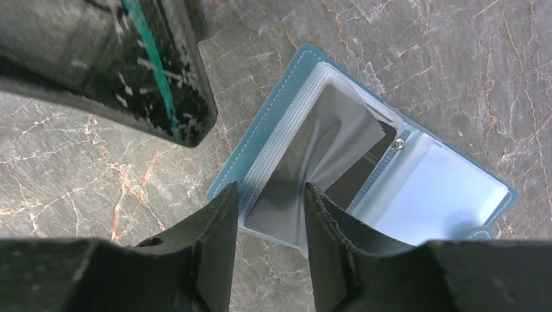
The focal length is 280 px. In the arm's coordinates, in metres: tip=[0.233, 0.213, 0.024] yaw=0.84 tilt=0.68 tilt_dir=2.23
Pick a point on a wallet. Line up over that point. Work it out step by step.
Wallet: pixel (328, 138)
Going straight down, the gripper lands at: (268, 180)
Error right in the picture ~ 0.035 m
Error up in the picture ~ 0.024 m
Picture right, in the arm's axes = (cos(yaw), sin(yaw)) = (cos(0.84), sin(0.84)) = (0.667, 0.745)
Picture up, in the arm's axes = (-sin(yaw), cos(yaw)) = (-0.745, 0.667)
Move = error right * picture right + error up * picture up = 0.035 * (0.667, 0.745) + 0.024 * (-0.745, 0.667) = (0.005, 0.042) m
Target = tip + move = (0.233, 0.213) + (0.005, 0.042) = (0.238, 0.255) m
Distance to move = sqrt(0.005**2 + 0.042**2) = 0.042 m
Lined up before the move (within 0.02 m)? 0.042 >= 0.02, so no
